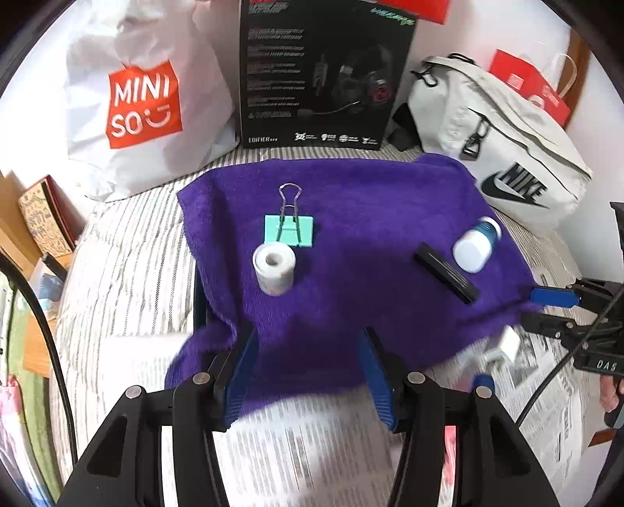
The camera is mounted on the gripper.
Using depth, how far is the black headset box at x=324, y=74 from the upright white tape roll at x=274, y=269?
around 9.7 inches
which is nearer, the purple terry towel at x=350, y=202 or the white shopping bag at x=144, y=105
the white shopping bag
How far do you reckon point x=330, y=130 is from the purple terry towel at x=350, y=202?
around 5.2 inches
camera to point x=159, y=230 distance pls
around 8.6 inches
In terms of distance from the camera, does the upright white tape roll at x=274, y=269 exceed point x=355, y=260? True or false?
false
